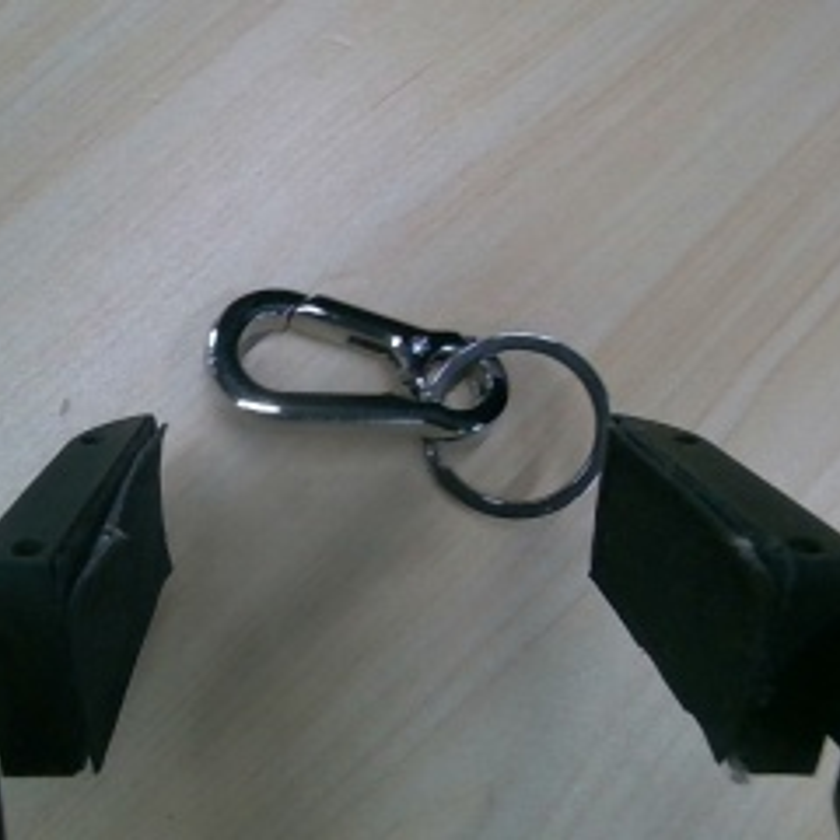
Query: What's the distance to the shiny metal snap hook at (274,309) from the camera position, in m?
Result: 0.122m
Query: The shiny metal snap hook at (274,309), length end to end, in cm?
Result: 4.8cm
